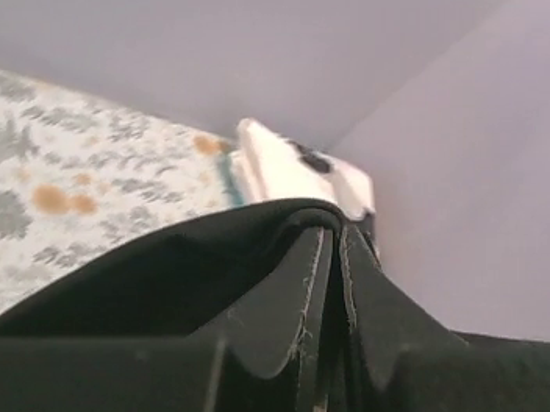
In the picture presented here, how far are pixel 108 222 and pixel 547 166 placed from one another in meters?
0.60

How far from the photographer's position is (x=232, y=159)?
3.118 feet

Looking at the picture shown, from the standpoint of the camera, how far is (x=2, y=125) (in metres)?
0.76

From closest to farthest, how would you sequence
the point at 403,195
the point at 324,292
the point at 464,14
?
the point at 324,292, the point at 464,14, the point at 403,195

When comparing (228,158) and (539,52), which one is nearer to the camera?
(539,52)

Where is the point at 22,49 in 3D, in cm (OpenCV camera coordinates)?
(-32.5, -20.5, 81.5)

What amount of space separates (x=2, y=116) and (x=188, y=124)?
31.1 cm

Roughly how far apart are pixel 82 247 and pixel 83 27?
0.948 feet

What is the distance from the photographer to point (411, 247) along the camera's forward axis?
1.00 meters

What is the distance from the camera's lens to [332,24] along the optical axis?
0.89 m

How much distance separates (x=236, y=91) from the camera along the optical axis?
97.6cm

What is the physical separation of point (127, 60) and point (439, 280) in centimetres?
57.3

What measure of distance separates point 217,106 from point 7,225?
15.93 inches

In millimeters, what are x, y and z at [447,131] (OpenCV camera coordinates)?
(283, -121, 976)

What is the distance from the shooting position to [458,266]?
0.93 metres

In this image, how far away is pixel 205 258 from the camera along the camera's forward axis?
0.21 metres

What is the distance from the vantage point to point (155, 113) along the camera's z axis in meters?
0.97

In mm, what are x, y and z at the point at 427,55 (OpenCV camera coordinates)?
(257, -254, 999)

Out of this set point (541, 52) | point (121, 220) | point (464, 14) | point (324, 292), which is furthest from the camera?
point (464, 14)

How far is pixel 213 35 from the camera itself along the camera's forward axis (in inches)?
34.01

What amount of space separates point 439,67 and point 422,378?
1.04m

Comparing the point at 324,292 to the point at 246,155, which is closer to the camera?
the point at 324,292
